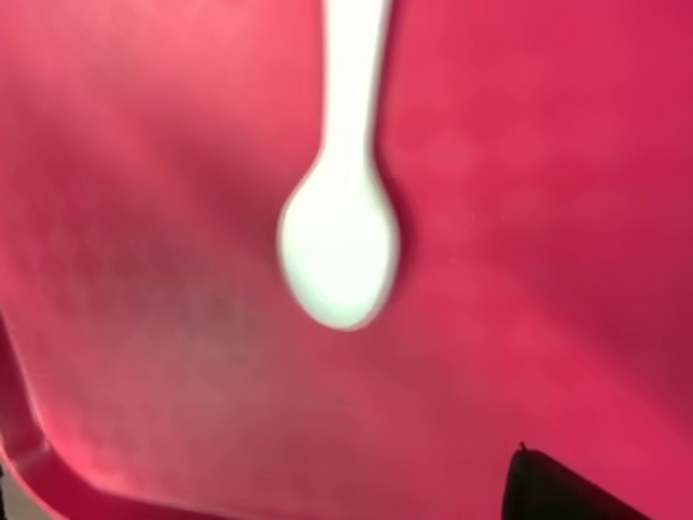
**Question:** Who's closer to the camera, point (589, 196) or point (16, 45)?
**Answer:** point (589, 196)

**Question:** Is it more than 40cm from the camera to point (676, 453)? Yes or no?
**Answer:** no

**Question:** I'd like to know which is nearer the camera: point (317, 334) or point (187, 2).
**Answer:** point (187, 2)

